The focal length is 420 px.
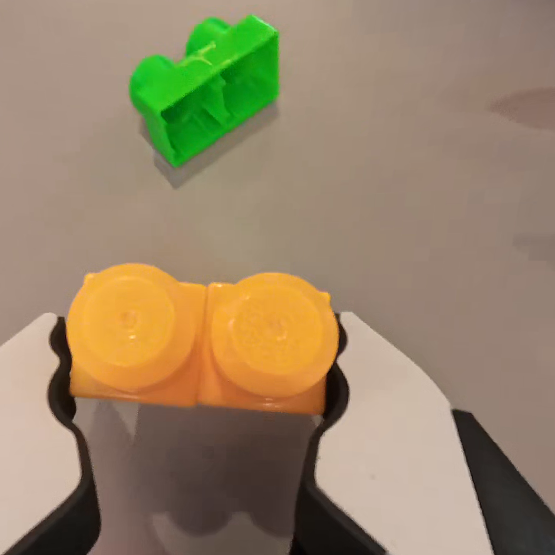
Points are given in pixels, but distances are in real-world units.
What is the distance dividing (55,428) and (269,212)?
0.482 feet

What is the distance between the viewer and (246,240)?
0.643ft

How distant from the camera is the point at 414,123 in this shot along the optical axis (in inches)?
8.93

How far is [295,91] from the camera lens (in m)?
0.232

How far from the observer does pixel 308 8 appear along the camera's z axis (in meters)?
0.254

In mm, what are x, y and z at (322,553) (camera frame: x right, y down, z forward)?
(7, 47, 68)

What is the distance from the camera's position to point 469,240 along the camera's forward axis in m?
0.203

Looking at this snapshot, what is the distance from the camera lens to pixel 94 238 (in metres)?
0.191

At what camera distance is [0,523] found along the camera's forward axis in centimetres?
5.4

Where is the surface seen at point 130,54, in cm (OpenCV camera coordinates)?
(-8.1, -11.6, 23.7)

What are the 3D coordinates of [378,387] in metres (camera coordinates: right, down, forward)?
(0.021, 0.025, 0.096)

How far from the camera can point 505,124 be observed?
0.750 feet

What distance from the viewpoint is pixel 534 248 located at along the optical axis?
0.665 ft
